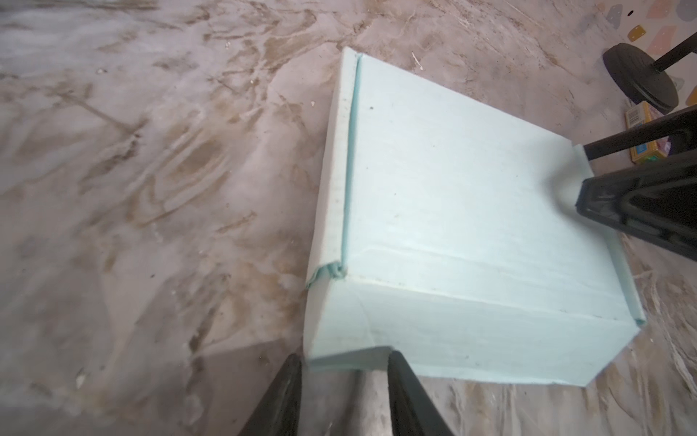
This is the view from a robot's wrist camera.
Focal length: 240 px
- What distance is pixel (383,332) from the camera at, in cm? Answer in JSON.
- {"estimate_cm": 9.1}
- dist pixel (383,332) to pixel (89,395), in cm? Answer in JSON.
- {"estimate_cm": 10.0}
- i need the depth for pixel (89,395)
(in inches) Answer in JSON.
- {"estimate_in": 3.1}
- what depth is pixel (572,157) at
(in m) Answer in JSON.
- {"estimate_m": 0.149}
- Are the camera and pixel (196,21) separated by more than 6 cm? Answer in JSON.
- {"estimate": true}
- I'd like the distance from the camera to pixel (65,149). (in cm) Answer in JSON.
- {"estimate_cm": 10.2}
